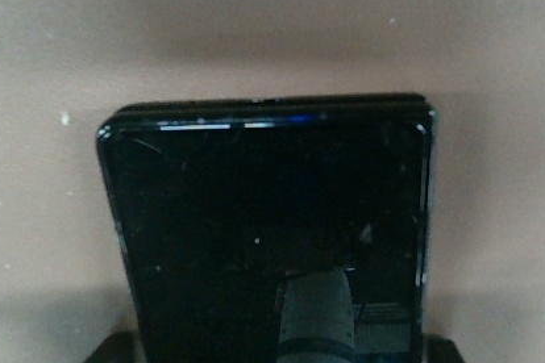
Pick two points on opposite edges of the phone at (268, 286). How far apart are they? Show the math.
Physical size ≈ 7.0 cm
Edge pixels: (130, 286), (423, 286)
Size in pixels = 423 − 130 = 293 px
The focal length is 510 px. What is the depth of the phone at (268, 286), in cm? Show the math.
Distance from the camera = focal length × physical size ÷ size in pixels = 510 × 7.0 ÷ 293 = 12.2 cm
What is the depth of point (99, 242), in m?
0.127
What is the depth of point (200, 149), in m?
0.107
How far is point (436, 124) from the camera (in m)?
0.106
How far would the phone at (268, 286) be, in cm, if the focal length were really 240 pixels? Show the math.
Distance from the camera = focal length × physical size ÷ size in pixels = 240 × 7.0 ÷ 293 = 5.7 cm
